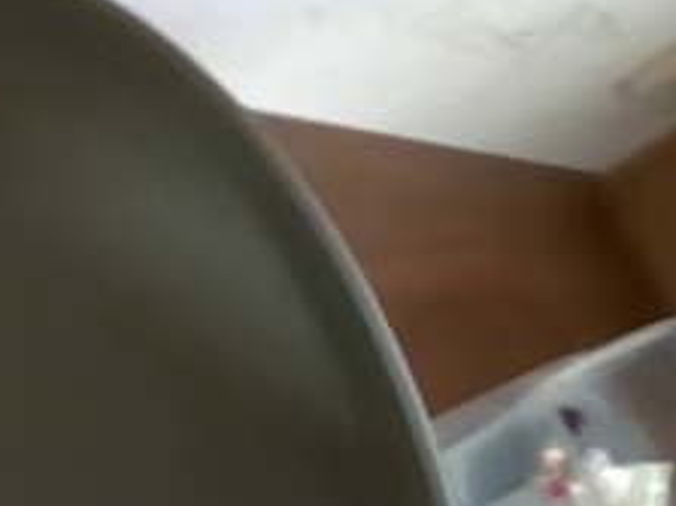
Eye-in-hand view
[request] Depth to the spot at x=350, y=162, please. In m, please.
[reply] Around 0.766 metres
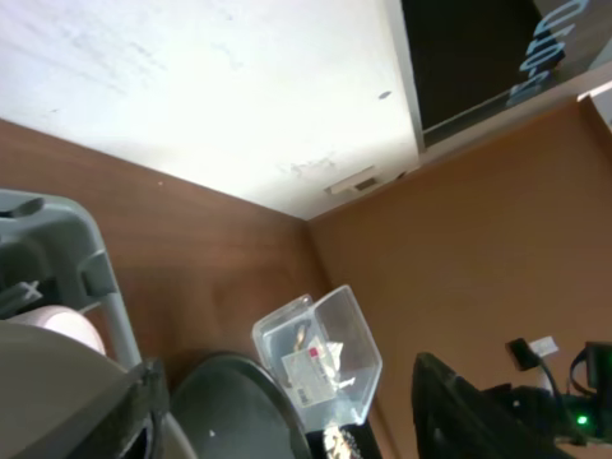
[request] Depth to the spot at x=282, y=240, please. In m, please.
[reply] Around 0.966 metres
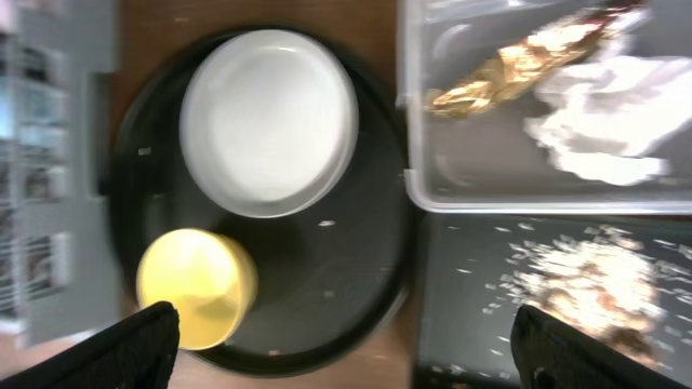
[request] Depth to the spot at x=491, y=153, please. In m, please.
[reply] Around 0.315 metres
